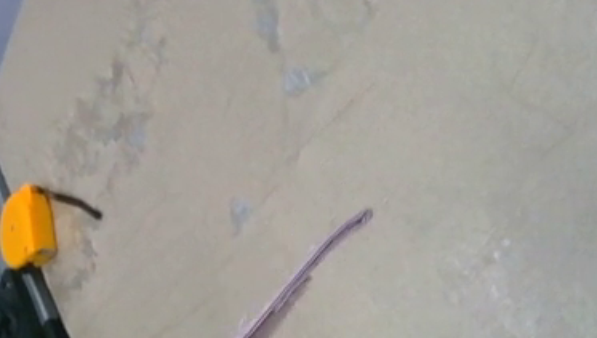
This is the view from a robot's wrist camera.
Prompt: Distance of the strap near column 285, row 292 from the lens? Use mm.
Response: It's 305 millimeters away.

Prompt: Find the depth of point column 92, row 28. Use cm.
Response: Point column 92, row 28 sits about 47.2 centimeters away.

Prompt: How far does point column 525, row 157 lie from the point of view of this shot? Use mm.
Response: I'd say 243 millimeters.

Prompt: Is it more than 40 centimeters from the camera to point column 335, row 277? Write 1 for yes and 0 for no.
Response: 0

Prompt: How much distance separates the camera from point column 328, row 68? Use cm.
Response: About 31.0 centimeters.

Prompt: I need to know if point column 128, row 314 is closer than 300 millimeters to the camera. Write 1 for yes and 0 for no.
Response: 0

